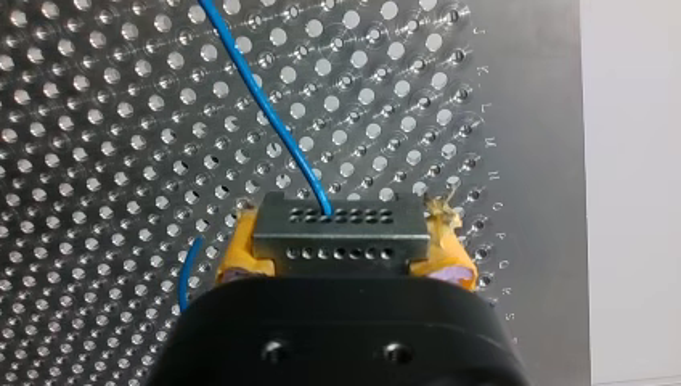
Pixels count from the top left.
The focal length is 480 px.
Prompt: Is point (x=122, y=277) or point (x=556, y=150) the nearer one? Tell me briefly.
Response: Point (x=556, y=150).

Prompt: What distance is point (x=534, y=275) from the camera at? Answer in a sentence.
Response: I'd estimate 305 mm.

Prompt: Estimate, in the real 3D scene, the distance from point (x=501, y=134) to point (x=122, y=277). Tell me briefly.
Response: About 269 mm, straight-line.

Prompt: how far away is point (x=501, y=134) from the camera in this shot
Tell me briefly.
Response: Maybe 271 mm.

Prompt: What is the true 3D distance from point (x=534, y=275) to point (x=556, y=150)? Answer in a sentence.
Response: It comes to 83 mm.

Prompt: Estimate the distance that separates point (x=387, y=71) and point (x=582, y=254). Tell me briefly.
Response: Roughly 164 mm.

